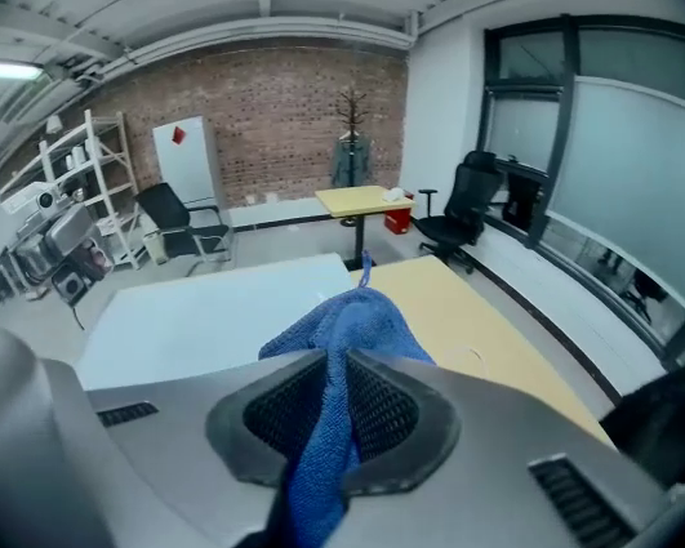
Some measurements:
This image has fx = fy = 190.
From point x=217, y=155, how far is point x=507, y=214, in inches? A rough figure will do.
140 in
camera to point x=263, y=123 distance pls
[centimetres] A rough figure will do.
190 cm
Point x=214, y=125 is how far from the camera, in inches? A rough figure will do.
68 in
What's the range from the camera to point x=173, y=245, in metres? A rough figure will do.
1.35 m
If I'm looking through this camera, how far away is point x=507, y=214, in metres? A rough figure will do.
1.76 m
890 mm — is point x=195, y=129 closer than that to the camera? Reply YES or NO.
NO
